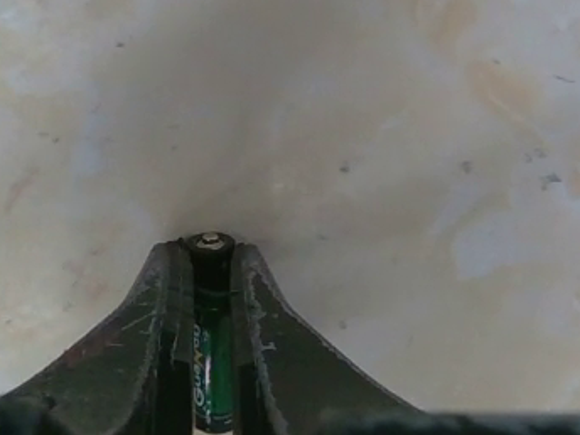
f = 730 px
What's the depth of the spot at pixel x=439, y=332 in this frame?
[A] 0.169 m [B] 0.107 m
A
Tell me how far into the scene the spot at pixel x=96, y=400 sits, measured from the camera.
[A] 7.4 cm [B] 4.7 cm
A
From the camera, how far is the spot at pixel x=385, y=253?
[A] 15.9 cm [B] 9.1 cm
A
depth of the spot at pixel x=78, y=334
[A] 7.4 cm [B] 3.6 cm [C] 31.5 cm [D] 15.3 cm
D
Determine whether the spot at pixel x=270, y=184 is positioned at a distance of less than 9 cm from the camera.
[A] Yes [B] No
B
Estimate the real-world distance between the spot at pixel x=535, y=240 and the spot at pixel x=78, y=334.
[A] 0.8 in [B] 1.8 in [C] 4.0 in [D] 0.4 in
C
